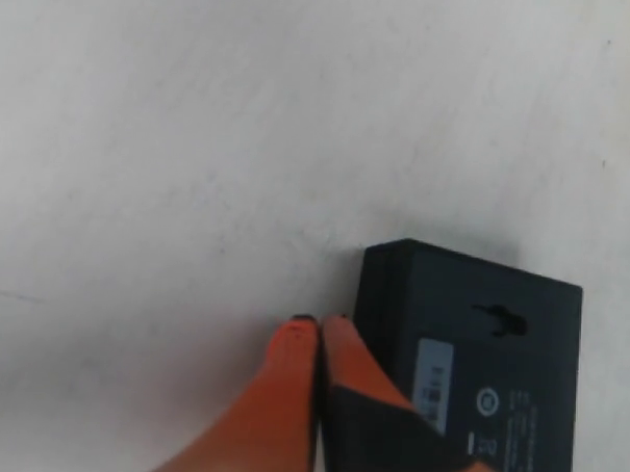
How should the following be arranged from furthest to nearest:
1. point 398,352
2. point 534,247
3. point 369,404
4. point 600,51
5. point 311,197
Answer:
point 600,51 > point 534,247 > point 311,197 > point 398,352 > point 369,404

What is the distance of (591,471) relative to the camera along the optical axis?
151mm

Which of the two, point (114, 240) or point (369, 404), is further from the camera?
point (114, 240)

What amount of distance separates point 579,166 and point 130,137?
0.135 m

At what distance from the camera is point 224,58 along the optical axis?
5.04 inches

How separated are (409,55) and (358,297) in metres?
0.072

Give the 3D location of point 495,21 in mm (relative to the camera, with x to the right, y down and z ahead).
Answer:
(57, -68, 160)

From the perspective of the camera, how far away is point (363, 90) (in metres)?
0.140

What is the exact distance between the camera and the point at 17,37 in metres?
0.112

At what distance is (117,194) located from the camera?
0.115m

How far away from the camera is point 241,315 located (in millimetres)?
121

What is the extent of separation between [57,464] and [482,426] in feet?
0.286

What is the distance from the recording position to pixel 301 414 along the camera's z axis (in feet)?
0.254

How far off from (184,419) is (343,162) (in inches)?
2.85

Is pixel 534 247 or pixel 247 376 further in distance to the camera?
pixel 534 247

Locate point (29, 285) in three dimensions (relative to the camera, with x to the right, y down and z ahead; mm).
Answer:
(-59, 10, 107)

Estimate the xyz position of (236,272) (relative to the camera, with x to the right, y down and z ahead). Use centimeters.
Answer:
(-1.8, 0.9, 12.2)

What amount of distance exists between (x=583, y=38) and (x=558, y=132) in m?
0.038

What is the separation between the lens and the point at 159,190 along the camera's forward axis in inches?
4.64

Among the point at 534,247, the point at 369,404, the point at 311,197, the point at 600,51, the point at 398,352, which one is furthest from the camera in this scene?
the point at 600,51

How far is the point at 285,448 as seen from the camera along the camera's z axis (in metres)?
0.068

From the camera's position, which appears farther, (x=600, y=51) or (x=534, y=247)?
(x=600, y=51)

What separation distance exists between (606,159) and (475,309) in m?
0.091
